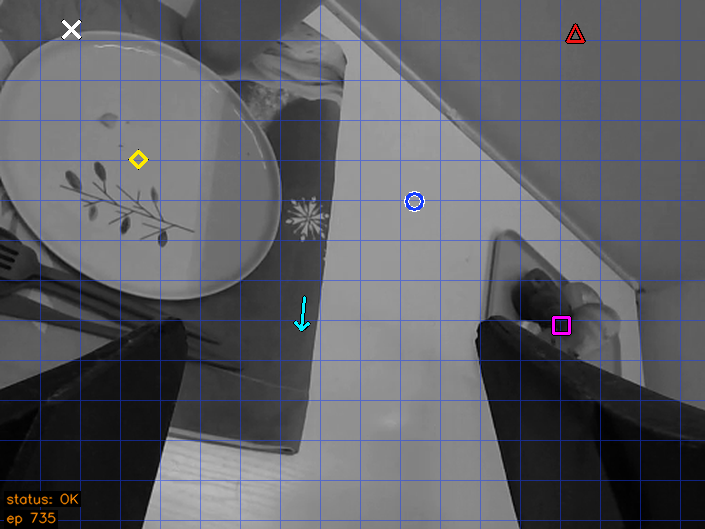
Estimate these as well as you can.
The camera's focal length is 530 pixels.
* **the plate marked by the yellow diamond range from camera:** 0.379 meters.
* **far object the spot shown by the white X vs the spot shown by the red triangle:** The spot shown by the red triangle.
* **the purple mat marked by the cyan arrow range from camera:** 0.429 meters.
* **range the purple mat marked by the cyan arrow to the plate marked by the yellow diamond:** 0.177 meters.
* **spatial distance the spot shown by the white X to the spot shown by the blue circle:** 0.363 meters.
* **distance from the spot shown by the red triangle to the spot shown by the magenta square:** 0.341 meters.
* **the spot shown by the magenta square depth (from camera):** 0.615 meters.
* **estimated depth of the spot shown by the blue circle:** 0.599 meters.
